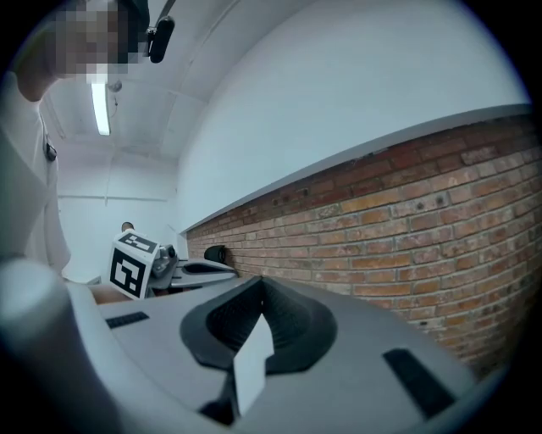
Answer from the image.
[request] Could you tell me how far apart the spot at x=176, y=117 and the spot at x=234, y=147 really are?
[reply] 159.2 cm.
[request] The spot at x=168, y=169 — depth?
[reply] 212.5 cm.
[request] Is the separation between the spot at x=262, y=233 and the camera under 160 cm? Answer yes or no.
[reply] Yes.
